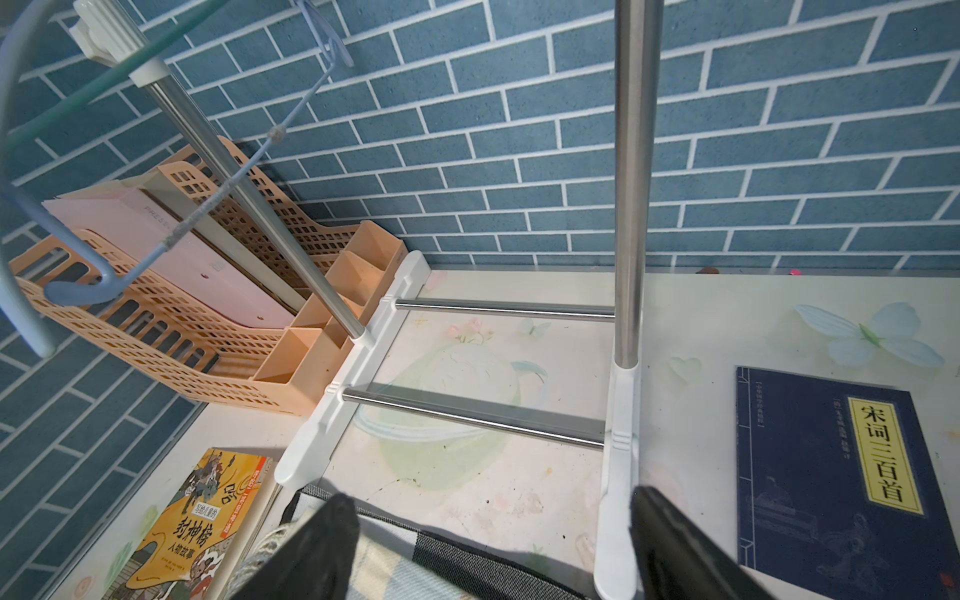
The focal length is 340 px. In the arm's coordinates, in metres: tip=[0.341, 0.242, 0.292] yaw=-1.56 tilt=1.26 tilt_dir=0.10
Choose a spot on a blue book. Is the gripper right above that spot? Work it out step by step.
Blue book: at (841, 478)
Spot straight below the gripper: below the picture
Offset right in the picture ≈ 0.247 m
Offset up in the picture ≈ 0.082 m
Picture right, in the arm's axes = (cos(yaw), sin(yaw)) = (cos(-1.56), sin(-1.56)) = (0.011, -1.000)
Picture up, in the arm's axes = (-sin(yaw), cos(yaw)) = (1.000, 0.011)
Move = offset right * picture right + offset up * picture up = 0.247 * (0.011, -1.000) + 0.082 * (1.000, 0.011) = (0.085, -0.246) m
Goal = tip + move = (0.341, 0.242) + (0.085, -0.246) = (0.426, -0.004) m
Distance to move = sqrt(0.085^2 + (-0.246)^2) = 0.260 m
Lined up (within 0.02 m)? 0.260 >= 0.02, so no
